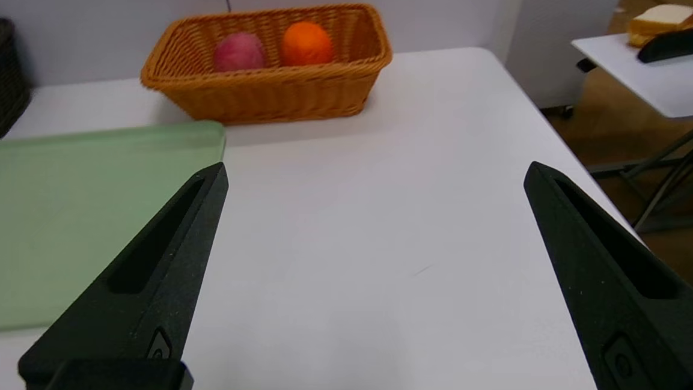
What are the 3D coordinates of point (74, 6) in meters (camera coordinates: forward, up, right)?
(0.540, 0.265, -0.384)

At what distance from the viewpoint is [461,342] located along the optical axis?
29.2 cm

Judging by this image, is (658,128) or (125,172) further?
(658,128)

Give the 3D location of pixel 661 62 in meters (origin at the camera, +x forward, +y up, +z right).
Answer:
(1.027, 0.348, 0.824)

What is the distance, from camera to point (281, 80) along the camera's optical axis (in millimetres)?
430

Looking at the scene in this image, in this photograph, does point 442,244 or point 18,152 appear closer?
point 442,244

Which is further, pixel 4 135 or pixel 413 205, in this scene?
pixel 4 135

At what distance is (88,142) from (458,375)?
1.645ft

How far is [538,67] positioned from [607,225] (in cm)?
172.2

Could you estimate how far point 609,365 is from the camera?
84mm

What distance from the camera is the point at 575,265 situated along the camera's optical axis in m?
0.098

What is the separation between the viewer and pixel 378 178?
1.399 ft

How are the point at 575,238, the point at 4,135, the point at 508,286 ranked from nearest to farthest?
the point at 575,238 < the point at 508,286 < the point at 4,135

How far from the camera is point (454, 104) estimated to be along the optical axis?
0.525m

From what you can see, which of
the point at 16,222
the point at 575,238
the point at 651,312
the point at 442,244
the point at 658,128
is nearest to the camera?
the point at 651,312

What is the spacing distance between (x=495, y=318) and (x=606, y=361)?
0.234 meters

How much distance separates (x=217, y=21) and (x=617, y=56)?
1.056 m

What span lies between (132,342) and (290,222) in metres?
0.317

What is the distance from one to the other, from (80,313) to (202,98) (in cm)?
42.5

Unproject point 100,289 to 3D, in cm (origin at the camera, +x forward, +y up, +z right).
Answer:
(7.7, -1.9, -4.9)

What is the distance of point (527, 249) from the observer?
0.351 m

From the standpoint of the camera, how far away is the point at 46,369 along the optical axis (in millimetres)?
62

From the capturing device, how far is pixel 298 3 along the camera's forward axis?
56.6 cm
